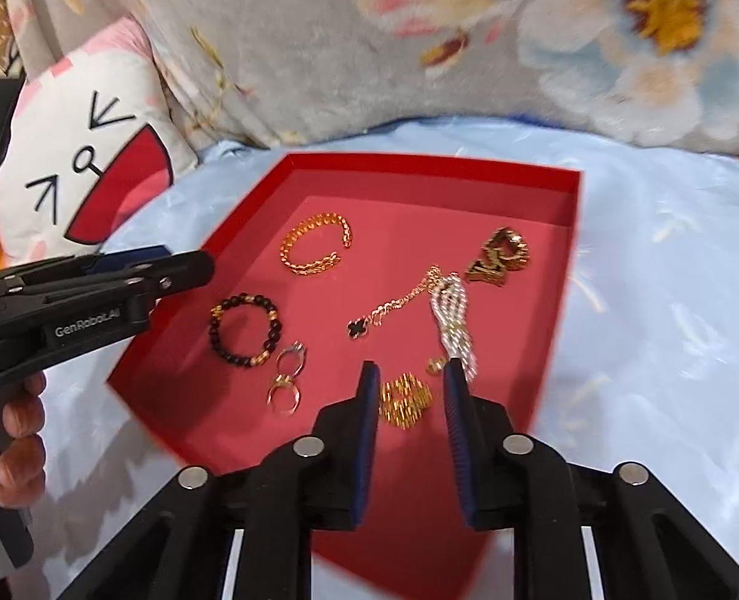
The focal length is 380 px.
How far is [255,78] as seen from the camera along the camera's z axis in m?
0.39

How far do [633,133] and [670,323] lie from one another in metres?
0.20

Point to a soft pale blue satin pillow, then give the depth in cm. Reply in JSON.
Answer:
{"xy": [717, 359], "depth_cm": 14.5}

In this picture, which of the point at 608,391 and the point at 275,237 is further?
the point at 275,237

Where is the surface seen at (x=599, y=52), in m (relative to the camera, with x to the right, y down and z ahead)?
(0.176, -0.195, 0.213)

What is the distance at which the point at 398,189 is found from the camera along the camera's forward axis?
0.28 metres

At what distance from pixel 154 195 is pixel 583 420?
527mm

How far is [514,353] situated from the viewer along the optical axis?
19.6 centimetres

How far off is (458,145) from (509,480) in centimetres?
29.8

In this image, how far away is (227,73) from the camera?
1.289 feet

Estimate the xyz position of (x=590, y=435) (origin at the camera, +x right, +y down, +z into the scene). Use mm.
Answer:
(107, 70, 158)

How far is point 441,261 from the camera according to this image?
0.822ft

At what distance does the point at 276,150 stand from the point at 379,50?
194 millimetres

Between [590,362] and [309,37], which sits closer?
[590,362]

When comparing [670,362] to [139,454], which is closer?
[670,362]

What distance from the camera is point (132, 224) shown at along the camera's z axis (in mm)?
428

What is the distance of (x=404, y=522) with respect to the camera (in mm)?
162

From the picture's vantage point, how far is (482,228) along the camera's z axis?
255mm
